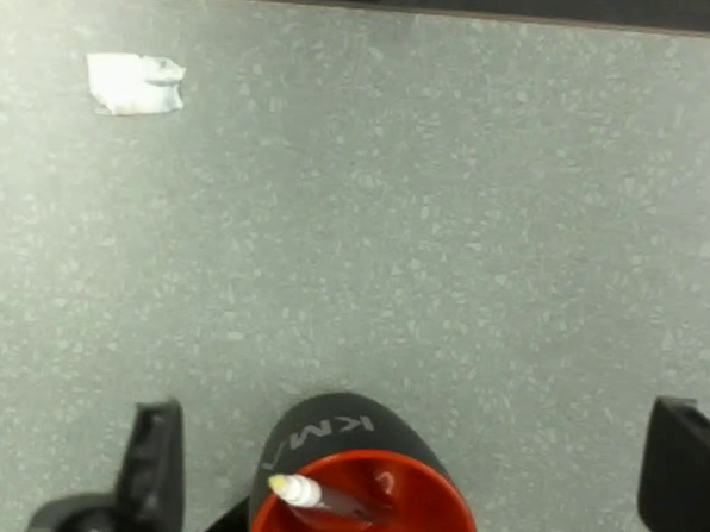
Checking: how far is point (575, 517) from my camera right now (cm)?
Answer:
I'd say 43.4 centimeters.
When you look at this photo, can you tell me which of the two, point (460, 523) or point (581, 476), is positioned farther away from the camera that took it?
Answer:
It would be point (581, 476).
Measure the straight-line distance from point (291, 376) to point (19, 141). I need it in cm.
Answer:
That's roughly 16.0 centimeters.
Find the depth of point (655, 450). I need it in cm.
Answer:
Its depth is about 16.3 centimeters.
